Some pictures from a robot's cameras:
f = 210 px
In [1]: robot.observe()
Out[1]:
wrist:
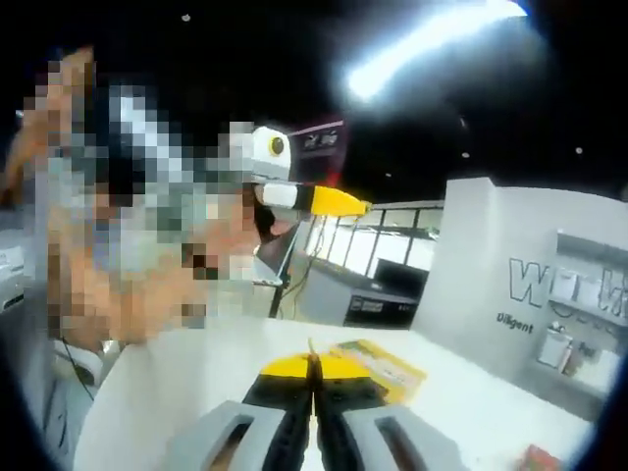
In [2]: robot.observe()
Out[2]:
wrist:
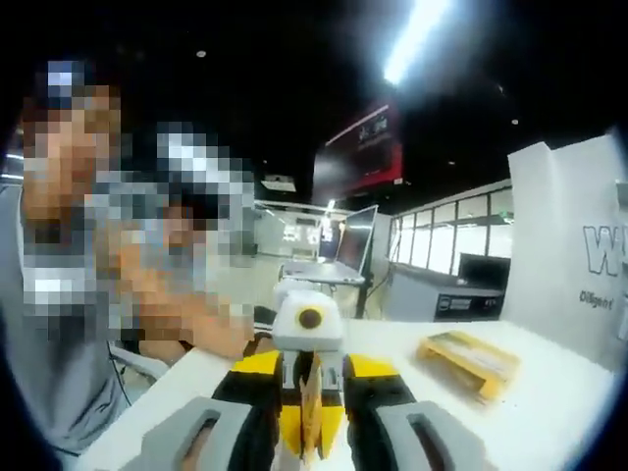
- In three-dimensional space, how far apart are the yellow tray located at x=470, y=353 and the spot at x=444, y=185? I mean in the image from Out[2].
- Approximately 4.00 m.
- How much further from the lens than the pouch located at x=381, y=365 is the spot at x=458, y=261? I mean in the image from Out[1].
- Approximately 1.73 m.
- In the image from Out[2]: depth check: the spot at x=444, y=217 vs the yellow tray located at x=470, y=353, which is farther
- The spot at x=444, y=217.
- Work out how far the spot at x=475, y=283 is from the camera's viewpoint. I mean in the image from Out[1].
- Approximately 1.94 m.
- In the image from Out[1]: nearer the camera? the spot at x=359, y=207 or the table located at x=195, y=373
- The spot at x=359, y=207.
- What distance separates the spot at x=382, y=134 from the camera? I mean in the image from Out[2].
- Approximately 0.55 m.
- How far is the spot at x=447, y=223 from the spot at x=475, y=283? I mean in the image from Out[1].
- Approximately 0.91 m.
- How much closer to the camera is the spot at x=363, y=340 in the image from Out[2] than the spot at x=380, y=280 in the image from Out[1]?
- 3.32 m.
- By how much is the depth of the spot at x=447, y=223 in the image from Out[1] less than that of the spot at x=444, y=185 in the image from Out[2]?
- 0.87 m.
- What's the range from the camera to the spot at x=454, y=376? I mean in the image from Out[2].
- Approximately 0.30 m.
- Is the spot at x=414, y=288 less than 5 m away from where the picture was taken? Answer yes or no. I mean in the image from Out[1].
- Yes.
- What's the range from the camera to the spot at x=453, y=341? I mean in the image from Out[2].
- Approximately 0.37 m.
